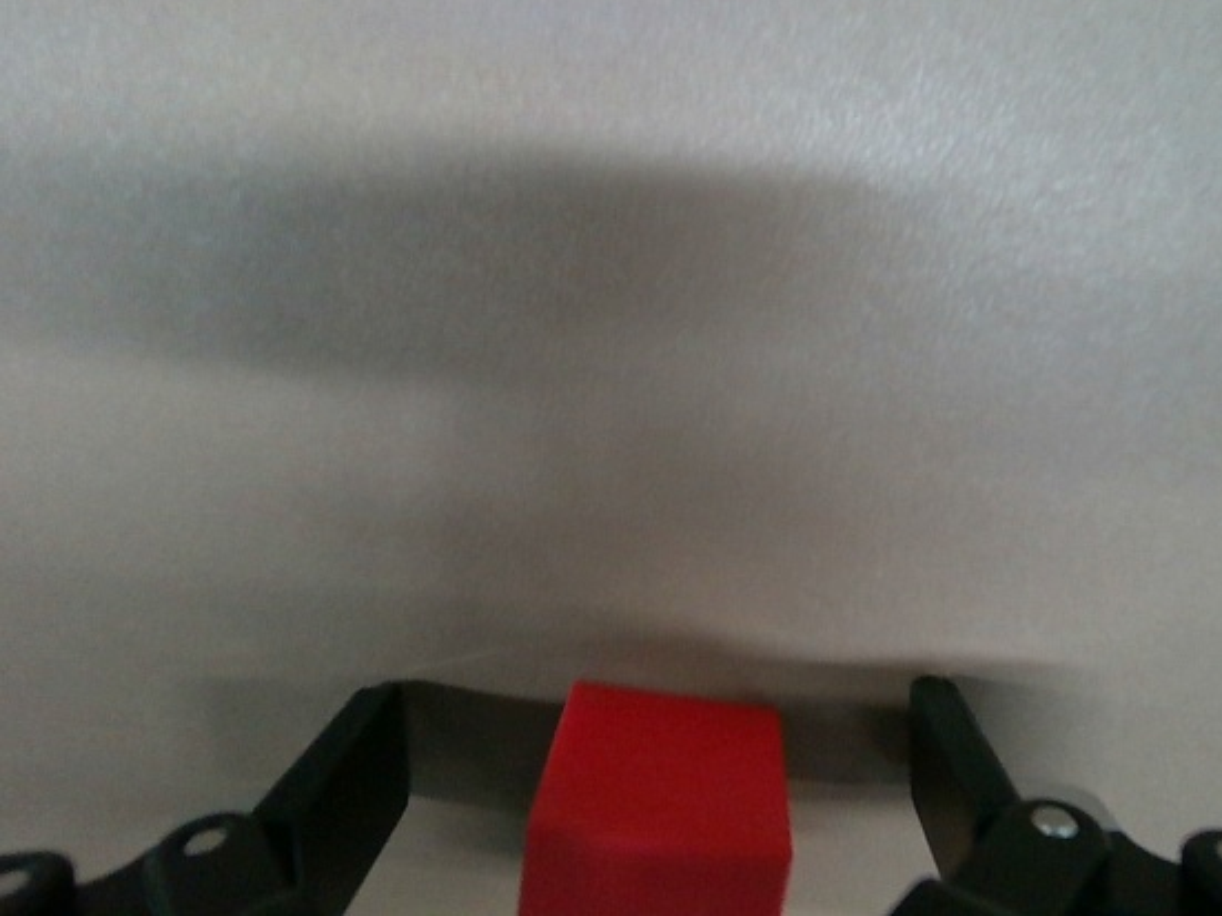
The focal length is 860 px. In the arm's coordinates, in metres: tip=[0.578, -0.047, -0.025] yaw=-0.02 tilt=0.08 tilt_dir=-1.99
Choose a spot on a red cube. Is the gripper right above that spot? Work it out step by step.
Red cube: at (662, 795)
Spot straight below the gripper: (658, 699)
Offset right in the image ≈ 0.004 m
Offset up in the image ≈ 0.012 m, after correcting for the viewing angle (in raw pixels, the point is below the landing spot)
Image right, in the arm's axes = (cos(yaw), sin(yaw)) = (cos(-0.02), sin(-0.02)) = (1.000, -0.020)
Image up, in the arm's axes = (-sin(yaw), cos(yaw)) = (0.020, 1.000)
Move = offset right × image right + offset up × image up = 0.004 × (1.000, -0.020) + 0.012 × (0.020, 1.000) = (0.004, 0.012) m
New position = tip + move = (0.578, -0.047) + (0.004, 0.012) = (0.582, -0.035) m
Distance to move = √(0.004² + 0.012²) = 0.013 m
Lined up (within 0.02 m)? 0.013 < 0.02, so yes
